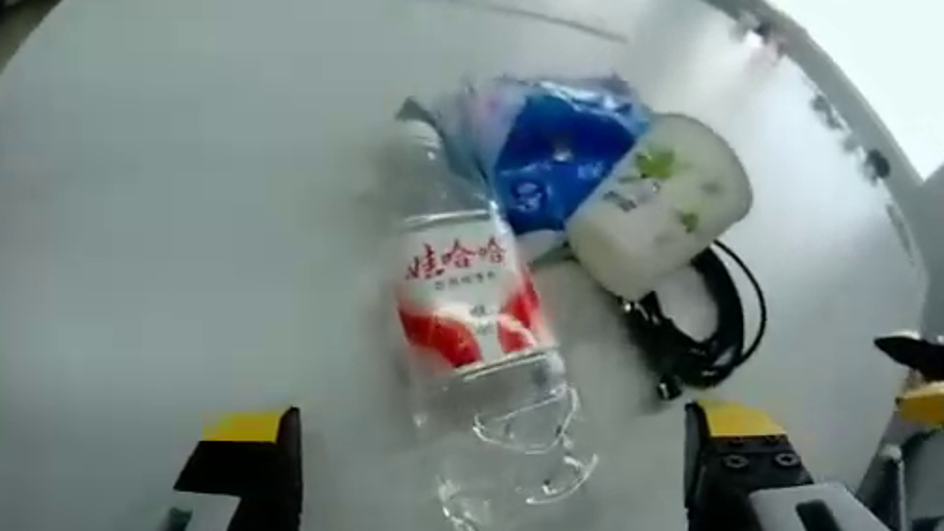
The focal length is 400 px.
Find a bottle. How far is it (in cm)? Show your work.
Location: (456, 235)
Edges: (402, 348), (538, 307)
Span in pixels = √((538 − 402)² + (348 − 307)²) = 142 px
Physical span ≈ 4.5 cm
Depth = focal length × physical span ÷ span in pixels = 400 × 4.5 ÷ 142 = 12.7 cm
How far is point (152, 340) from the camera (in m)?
0.122
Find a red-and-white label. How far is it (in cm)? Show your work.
Location: (470, 314)
Edges: (399, 312), (527, 275)
Span in pixels = √((527 − 399)² + (312 − 275)²) = 133 px
Physical span ≈ 4.3 cm
Depth = focal length × physical span ÷ span in pixels = 400 × 4.3 ÷ 133 = 12.9 cm
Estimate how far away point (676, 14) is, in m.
0.665
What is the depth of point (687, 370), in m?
0.191
